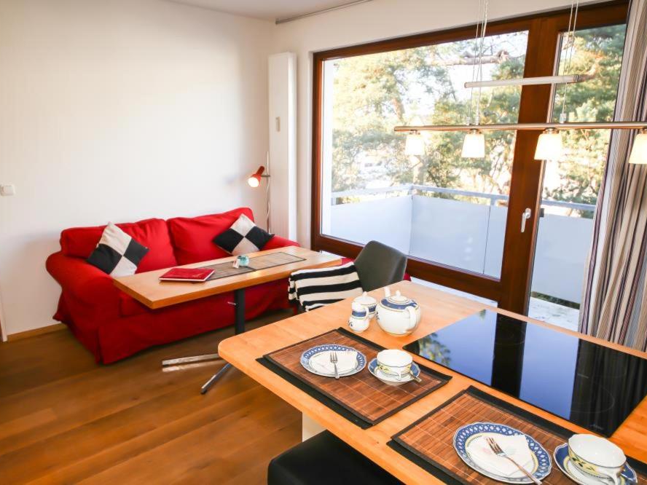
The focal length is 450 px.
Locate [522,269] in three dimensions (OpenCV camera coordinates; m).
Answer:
(1.40, 0.19, 3.23)

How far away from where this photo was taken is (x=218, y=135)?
4.60m

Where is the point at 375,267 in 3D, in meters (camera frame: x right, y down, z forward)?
(0.37, 0.18, 3.25)

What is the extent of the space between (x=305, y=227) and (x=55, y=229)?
2.37 meters

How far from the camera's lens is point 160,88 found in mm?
4140

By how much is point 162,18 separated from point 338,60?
165cm

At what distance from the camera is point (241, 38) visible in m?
4.60

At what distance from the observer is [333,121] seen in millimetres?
4630

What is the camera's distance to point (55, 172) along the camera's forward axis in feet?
12.1

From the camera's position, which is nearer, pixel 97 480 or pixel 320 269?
pixel 97 480

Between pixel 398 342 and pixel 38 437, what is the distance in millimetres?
2105

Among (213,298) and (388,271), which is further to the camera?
(213,298)

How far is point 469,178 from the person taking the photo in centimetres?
351

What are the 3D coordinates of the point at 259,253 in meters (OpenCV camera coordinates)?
(-0.52, 0.09, 3.66)

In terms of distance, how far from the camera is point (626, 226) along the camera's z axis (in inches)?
101

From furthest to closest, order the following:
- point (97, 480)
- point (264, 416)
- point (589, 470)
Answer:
1. point (264, 416)
2. point (97, 480)
3. point (589, 470)

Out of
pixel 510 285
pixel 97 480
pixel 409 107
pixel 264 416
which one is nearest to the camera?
pixel 97 480

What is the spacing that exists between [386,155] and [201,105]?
1.87m

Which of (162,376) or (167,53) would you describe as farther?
(167,53)

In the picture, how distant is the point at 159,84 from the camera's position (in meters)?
4.13

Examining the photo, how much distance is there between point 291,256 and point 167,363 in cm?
119

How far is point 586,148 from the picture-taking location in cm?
286

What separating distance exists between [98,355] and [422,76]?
3.30 metres
